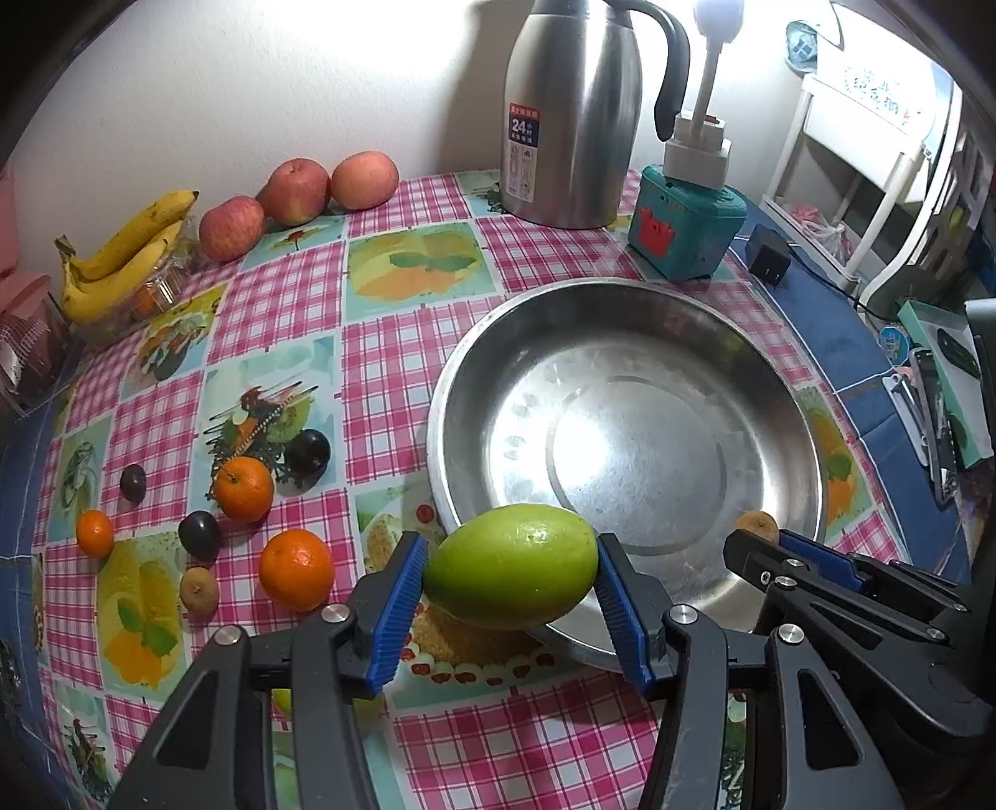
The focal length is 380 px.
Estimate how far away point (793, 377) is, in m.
0.25
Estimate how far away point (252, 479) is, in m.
0.17
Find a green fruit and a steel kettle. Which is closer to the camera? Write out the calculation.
Green fruit: pixel (516, 566), depth ≈ 9.7 cm
Steel kettle: pixel (576, 189), depth ≈ 29.0 cm
Comparison: 9.7 < 29.0
Closer: green fruit
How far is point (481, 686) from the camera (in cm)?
15.3
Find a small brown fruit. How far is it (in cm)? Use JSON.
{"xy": [755, 521], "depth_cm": 14.6}
